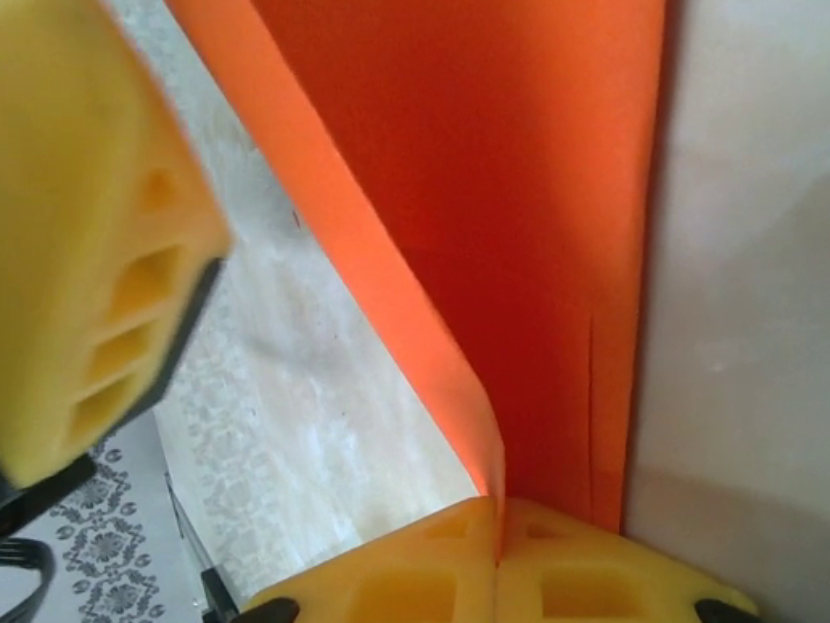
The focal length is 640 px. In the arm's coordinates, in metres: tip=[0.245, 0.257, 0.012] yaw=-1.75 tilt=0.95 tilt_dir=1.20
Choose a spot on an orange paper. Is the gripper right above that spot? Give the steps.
Orange paper: at (513, 139)
Where the gripper would land: (527, 517)
Gap right in the image ≈ 0.003 m
Gap up in the image ≈ 0.055 m
Image right, in the arm's axes = (cos(yaw), sin(yaw)) = (cos(-1.75), sin(-1.75)) = (-0.178, -0.984)
Image up, in the arm's axes = (-sin(yaw), cos(yaw)) = (0.984, -0.178)
Move = gap right * image right + gap up * image up = 0.003 * (-0.178, -0.984) + 0.055 * (0.984, -0.178) = (0.054, -0.013) m
Target = tip + move = (0.245, 0.257) + (0.054, -0.013) = (0.299, 0.244) m
Length of the move = sqrt(0.054^2 + (-0.013)^2) = 0.056 m
Lined up (within 0.02 m)? 0.056 >= 0.02, so no
